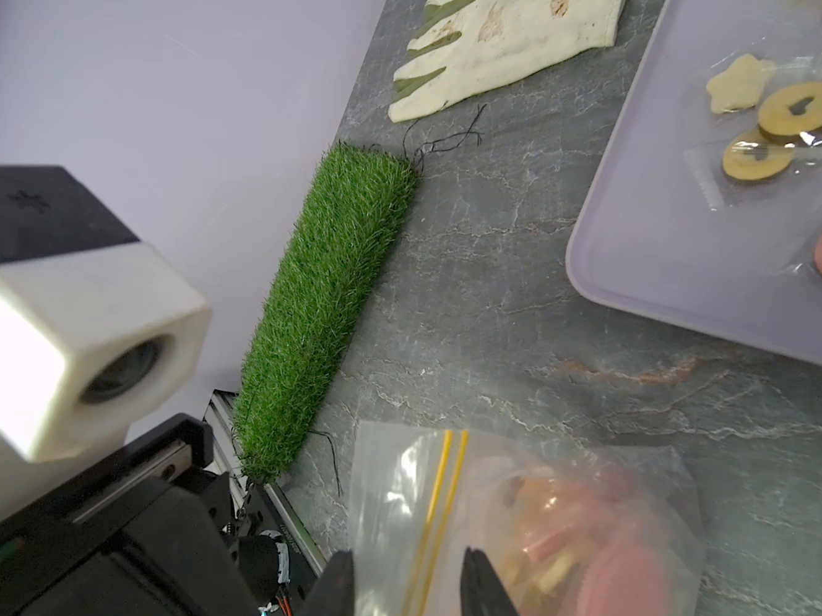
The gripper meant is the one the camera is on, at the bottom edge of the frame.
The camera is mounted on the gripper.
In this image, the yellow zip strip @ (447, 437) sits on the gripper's right.
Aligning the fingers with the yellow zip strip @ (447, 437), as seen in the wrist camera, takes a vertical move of 20 mm up.
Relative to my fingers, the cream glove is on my right.
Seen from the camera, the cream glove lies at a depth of 381 mm.
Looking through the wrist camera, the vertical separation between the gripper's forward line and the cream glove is 155 mm up.
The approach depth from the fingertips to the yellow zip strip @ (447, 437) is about 22 mm.
